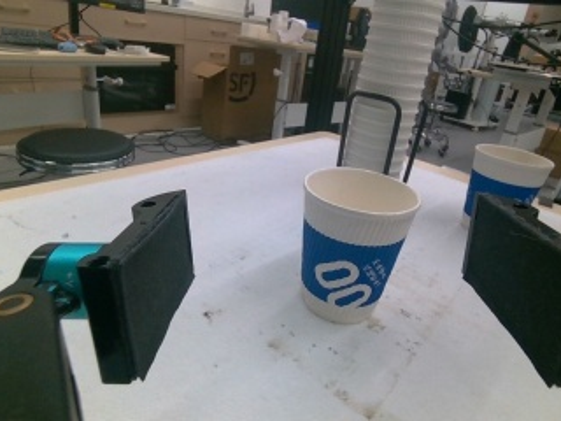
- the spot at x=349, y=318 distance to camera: 264 millimetres
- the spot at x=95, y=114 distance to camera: 1890 millimetres
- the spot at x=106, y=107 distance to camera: 2554 millimetres
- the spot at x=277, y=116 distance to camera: 2435 millimetres
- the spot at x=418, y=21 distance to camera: 389 millimetres
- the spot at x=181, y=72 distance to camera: 2804 millimetres
